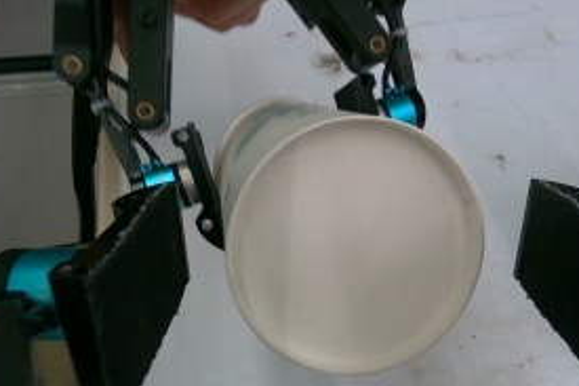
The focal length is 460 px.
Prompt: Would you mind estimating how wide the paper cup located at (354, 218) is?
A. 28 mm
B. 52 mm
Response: B

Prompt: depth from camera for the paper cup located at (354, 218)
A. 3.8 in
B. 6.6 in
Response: A

